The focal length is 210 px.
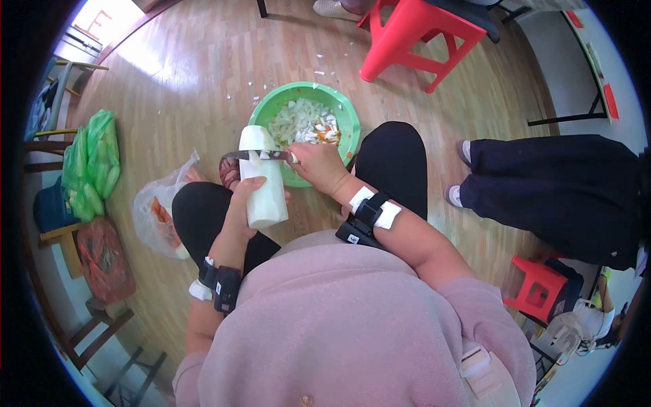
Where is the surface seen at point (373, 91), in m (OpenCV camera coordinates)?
(0.150, -0.436, 0.751)

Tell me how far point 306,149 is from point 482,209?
0.805 metres

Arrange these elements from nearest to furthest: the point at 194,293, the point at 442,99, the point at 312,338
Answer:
the point at 312,338, the point at 194,293, the point at 442,99

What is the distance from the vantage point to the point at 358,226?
343 millimetres

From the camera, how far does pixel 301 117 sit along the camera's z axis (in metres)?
0.674

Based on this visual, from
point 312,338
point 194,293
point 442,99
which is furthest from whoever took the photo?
point 442,99

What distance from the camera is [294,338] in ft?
0.507

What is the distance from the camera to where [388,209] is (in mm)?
312

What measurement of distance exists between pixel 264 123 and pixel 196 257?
19.22 inches

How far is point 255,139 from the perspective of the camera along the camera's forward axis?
31.4 centimetres

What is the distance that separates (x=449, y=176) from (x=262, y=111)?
2.651 ft

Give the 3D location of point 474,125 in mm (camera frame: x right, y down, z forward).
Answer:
(716, -387, 856)

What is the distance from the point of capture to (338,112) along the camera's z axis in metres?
0.664

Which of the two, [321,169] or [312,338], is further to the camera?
[321,169]

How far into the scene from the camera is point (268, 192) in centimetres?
29.5

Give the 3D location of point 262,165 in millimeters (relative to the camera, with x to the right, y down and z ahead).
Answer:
(-109, -50, 293)

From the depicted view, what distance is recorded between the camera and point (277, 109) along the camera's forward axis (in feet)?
2.142

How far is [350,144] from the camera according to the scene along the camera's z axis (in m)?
0.643

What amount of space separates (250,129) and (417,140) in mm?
305

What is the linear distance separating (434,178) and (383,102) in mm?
392

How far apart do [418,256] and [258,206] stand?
0.254 metres

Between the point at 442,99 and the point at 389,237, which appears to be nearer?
the point at 389,237

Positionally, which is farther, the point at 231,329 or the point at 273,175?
the point at 273,175
